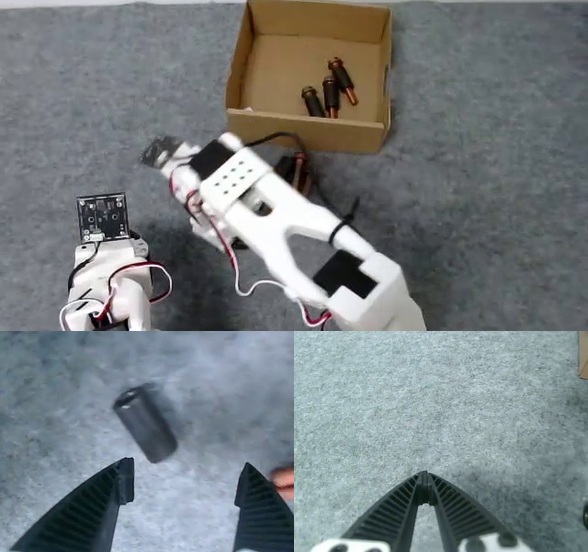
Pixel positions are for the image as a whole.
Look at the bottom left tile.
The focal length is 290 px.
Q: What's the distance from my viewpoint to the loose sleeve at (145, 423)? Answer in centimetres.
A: 13 cm
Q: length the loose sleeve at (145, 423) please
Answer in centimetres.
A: 4 cm
